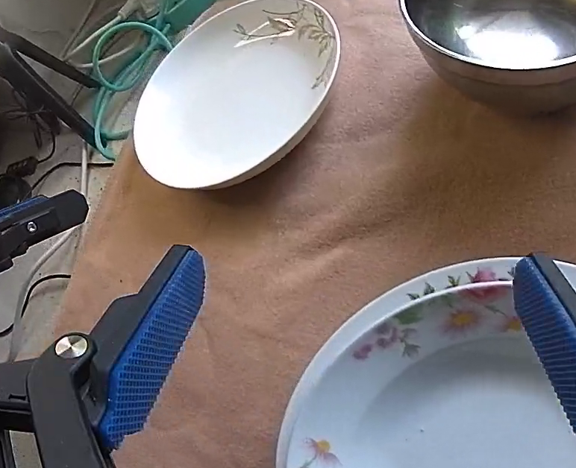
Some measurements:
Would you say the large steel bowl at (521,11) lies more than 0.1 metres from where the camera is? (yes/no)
Yes.
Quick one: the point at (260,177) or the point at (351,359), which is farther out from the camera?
The point at (260,177).
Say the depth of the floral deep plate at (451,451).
0.196 metres.
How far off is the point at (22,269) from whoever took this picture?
0.465 metres.
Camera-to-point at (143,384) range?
0.089 metres.
